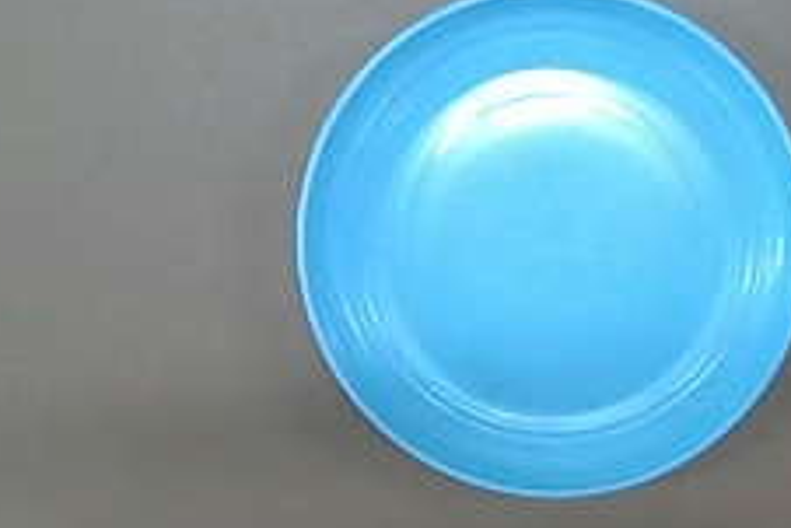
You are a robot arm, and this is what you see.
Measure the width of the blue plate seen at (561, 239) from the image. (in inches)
7.8 in.

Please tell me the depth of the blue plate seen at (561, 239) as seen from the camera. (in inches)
21.2 in.

